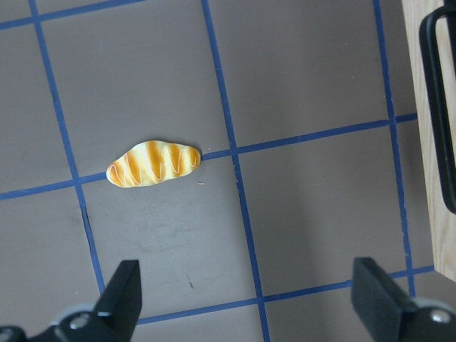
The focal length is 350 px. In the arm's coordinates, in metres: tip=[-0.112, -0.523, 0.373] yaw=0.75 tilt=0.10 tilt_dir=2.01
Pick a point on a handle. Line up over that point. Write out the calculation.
Handle: at (436, 97)
Where the gripper would land: (226, 178)
Gap right in the picture ≈ 0.177 m
Gap up in the picture ≈ 0.090 m
Picture right, in the arm's axes = (cos(yaw), sin(yaw)) = (cos(0.75), sin(0.75)) = (0.732, 0.682)
Picture up, in the arm's axes = (-sin(yaw), cos(yaw)) = (-0.682, 0.732)
Move = gap right × picture right + gap up × picture up = 0.177 × (0.732, 0.682) + 0.090 × (-0.682, 0.732) = (0.068, 0.187) m
Target = tip + move = (-0.112, -0.523) + (0.068, 0.187) = (-0.044, -0.336) m
Distance to move = √(0.068² + 0.187²) = 0.199 m
Lined up before the move (within 0.02 m)? 0.199 ≥ 0.02, so no
